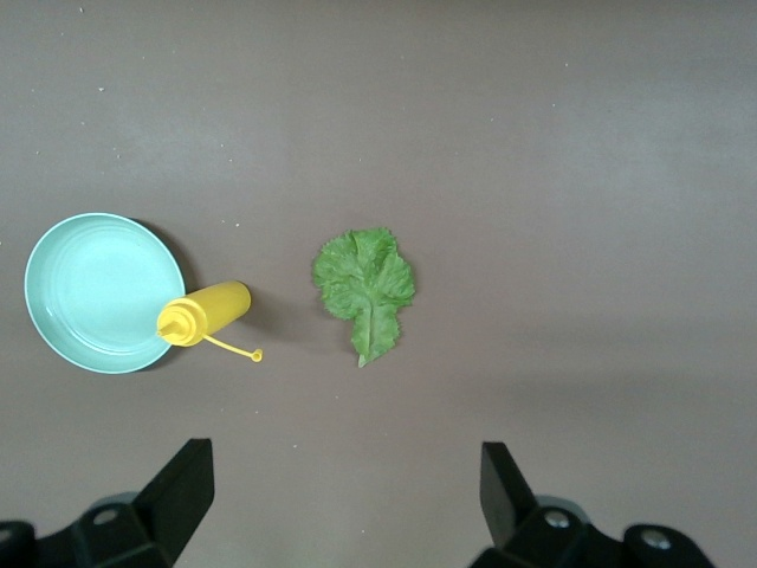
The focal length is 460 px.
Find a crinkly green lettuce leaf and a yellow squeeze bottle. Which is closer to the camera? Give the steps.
Crinkly green lettuce leaf: pixel (364, 285), depth: about 54.9 cm
Yellow squeeze bottle: pixel (207, 312), depth: about 45.2 cm
Compare the depths: 45.2 < 54.9
Answer: yellow squeeze bottle
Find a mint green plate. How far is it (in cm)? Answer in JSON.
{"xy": [101, 292], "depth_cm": 56.8}
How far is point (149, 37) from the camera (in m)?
0.527
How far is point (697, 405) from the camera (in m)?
0.572
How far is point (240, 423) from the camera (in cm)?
59.7
